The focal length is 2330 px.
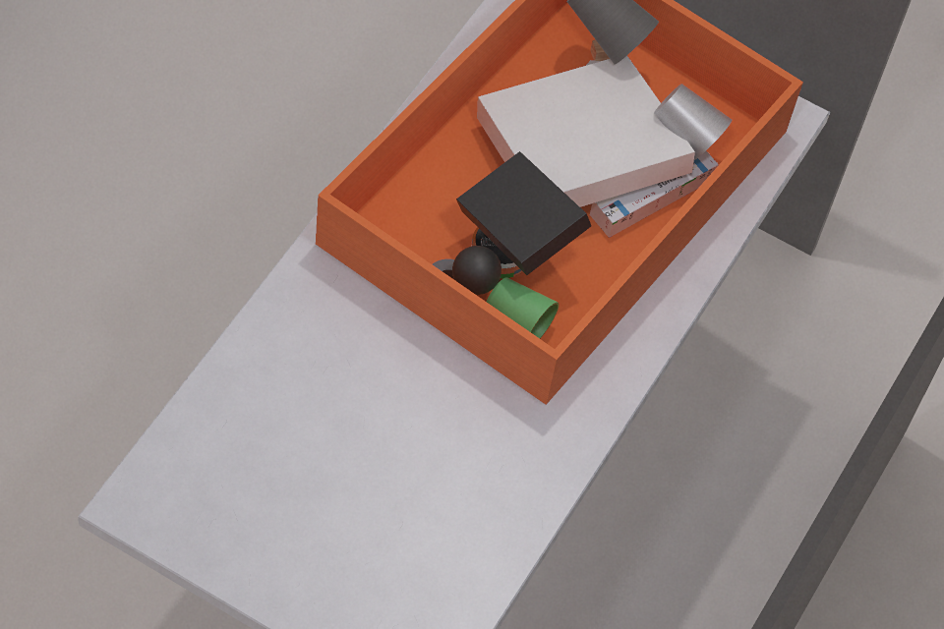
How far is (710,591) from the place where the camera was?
3.796m

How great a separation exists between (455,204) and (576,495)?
0.481m

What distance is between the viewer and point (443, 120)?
335.9 centimetres

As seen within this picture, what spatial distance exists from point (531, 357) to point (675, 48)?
613mm

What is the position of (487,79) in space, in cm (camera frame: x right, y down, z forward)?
(2.2, -34.5, 341.3)

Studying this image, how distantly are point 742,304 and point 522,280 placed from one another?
3.111ft

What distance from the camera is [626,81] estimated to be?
10.992 ft

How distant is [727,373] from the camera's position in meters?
4.018

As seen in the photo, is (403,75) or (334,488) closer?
(334,488)

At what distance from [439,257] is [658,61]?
48.9 cm

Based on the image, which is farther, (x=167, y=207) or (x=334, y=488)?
(x=167, y=207)

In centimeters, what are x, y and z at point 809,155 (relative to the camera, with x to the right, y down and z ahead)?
(57.3, -26.9, 395.9)

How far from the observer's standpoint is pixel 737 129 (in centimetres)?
341.1

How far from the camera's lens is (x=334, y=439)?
308.5cm

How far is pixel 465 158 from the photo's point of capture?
3.340m

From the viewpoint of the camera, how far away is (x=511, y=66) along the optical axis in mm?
3436

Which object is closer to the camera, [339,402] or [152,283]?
[339,402]
